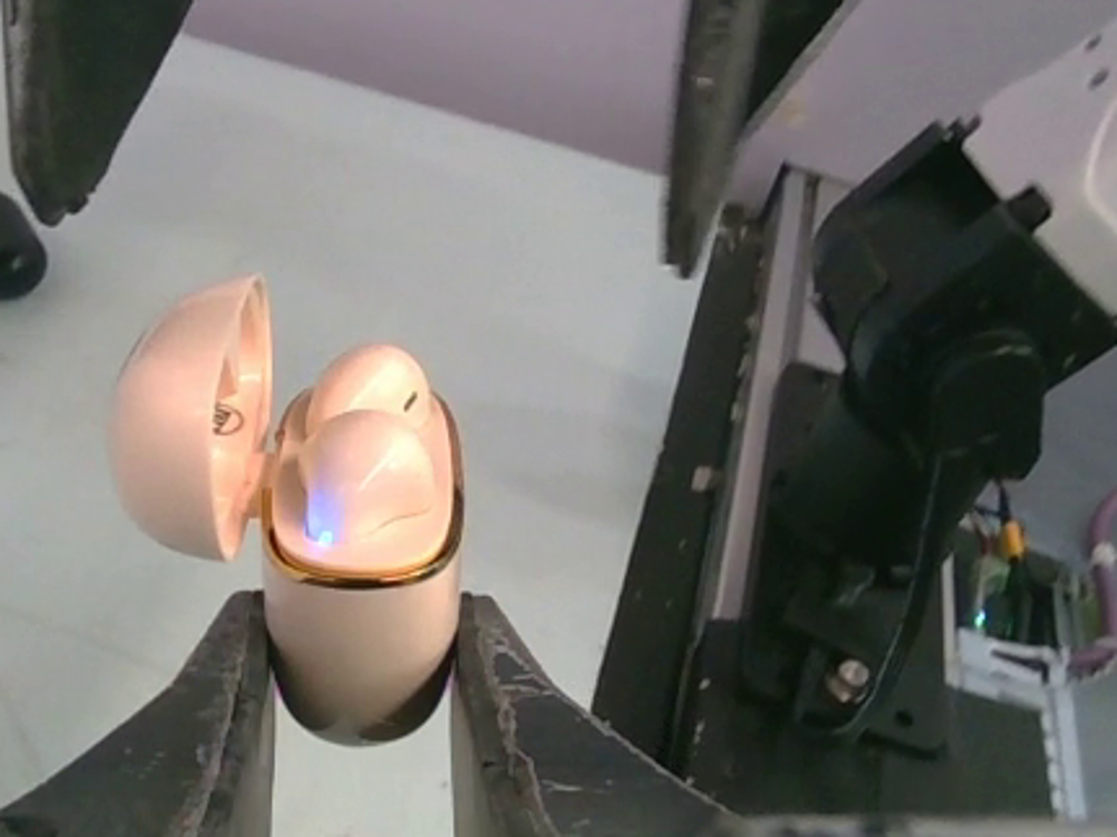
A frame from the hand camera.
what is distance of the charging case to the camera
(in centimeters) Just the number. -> 12
